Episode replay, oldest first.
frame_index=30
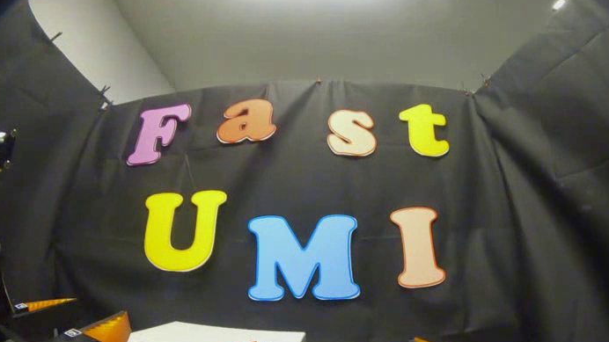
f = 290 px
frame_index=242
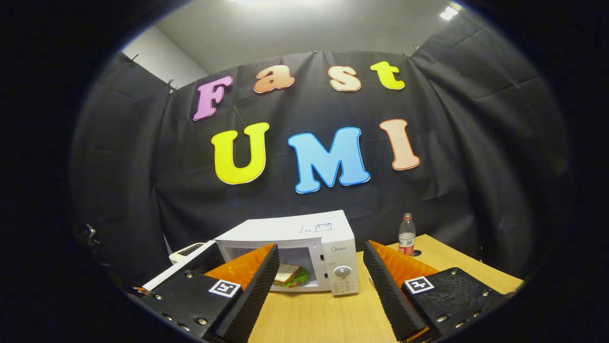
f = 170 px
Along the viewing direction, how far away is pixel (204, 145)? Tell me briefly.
The camera sees pixel (204, 145) at a depth of 78.7 centimeters.
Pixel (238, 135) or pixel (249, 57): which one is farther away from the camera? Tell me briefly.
Between pixel (238, 135) and pixel (249, 57), the more distant from the lens is pixel (249, 57).
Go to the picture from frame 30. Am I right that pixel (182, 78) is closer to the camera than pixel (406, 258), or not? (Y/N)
N
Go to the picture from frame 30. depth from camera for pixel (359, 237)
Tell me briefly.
Pixel (359, 237) has a depth from the camera of 86.1 centimeters.
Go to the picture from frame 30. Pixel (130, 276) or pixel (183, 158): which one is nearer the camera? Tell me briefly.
Weighing pixel (130, 276) against pixel (183, 158) for camera distance, the nearer is pixel (130, 276).
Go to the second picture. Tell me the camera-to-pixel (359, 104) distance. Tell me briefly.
Looking through the camera, pixel (359, 104) is about 78.0 centimeters away.
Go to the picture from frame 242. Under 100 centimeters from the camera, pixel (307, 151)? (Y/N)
Y
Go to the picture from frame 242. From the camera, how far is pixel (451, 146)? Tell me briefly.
The camera is separated from pixel (451, 146) by 64.4 centimeters.
